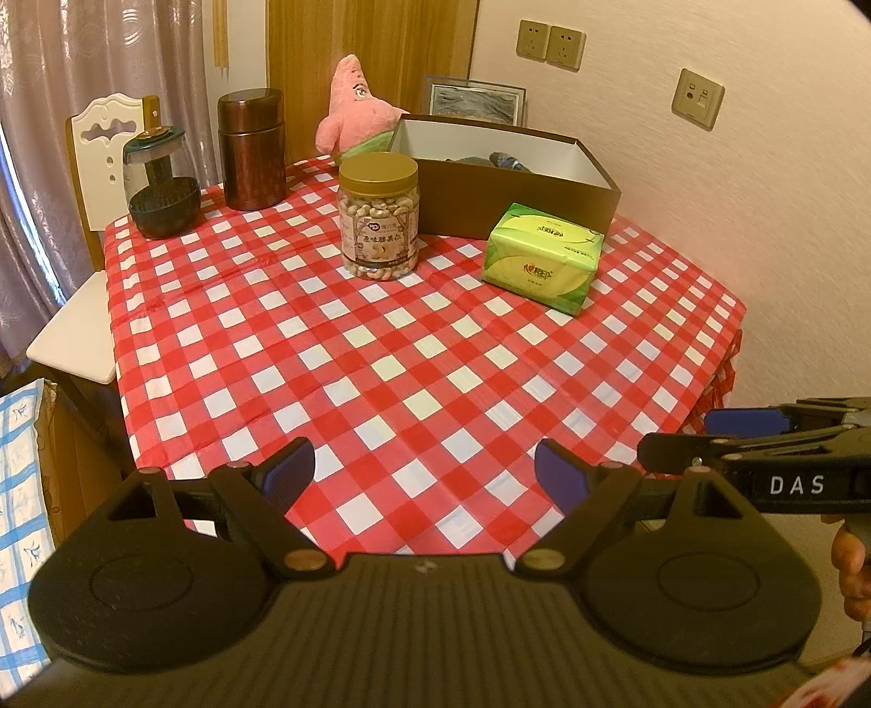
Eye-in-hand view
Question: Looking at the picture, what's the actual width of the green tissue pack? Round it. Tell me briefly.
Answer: 5 in, roughly.

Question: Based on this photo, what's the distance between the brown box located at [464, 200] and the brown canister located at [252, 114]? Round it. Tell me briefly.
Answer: Close to 14 in.

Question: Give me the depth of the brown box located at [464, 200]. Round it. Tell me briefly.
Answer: About 21 in.

